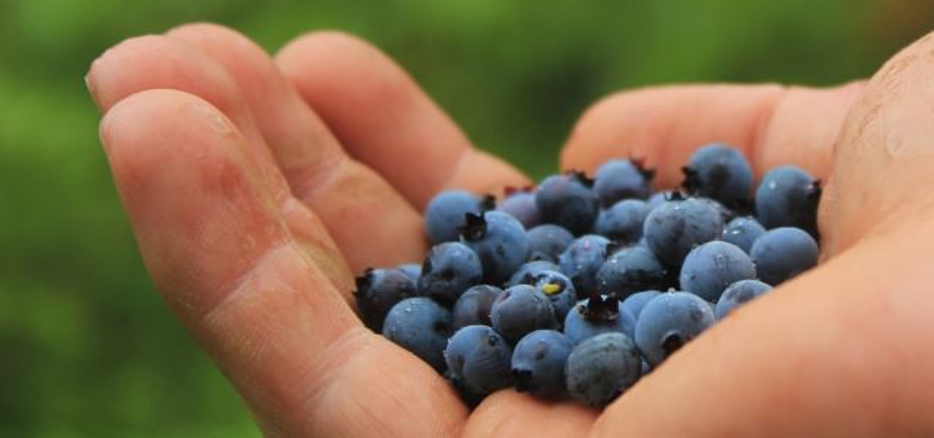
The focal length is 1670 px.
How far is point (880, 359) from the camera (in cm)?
17.7
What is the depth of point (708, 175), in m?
0.27
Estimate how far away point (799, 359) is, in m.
0.18
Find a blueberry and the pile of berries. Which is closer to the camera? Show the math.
Blueberry: pixel (603, 368), depth ~ 21.0 cm
Pile of berries: pixel (591, 275), depth ~ 24.6 cm
Comparison: 21.0 < 24.6
Closer: blueberry
